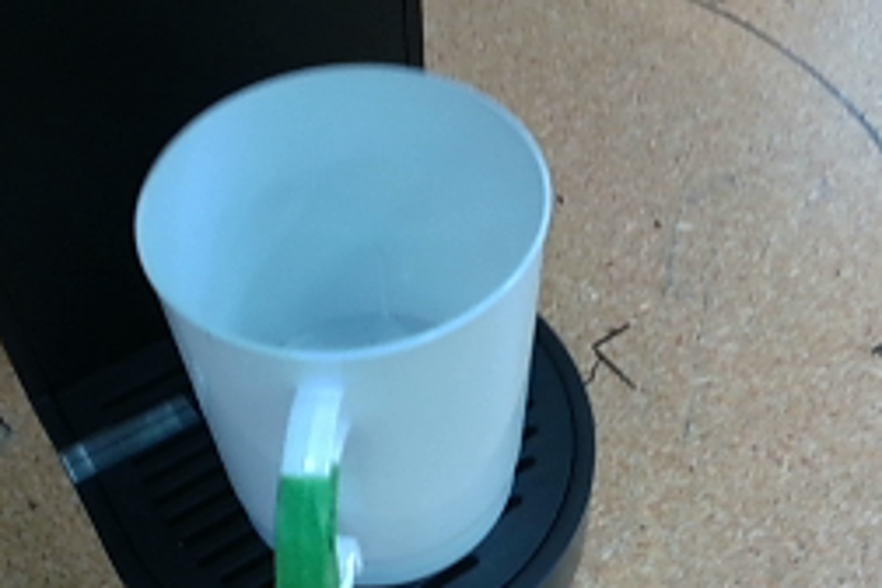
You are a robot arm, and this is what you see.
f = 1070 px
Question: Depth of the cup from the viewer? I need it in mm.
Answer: Its depth is about 237 mm.

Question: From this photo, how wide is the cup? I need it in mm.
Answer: Just about 68 mm.

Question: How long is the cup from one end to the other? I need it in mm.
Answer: Somewhere around 104 mm.

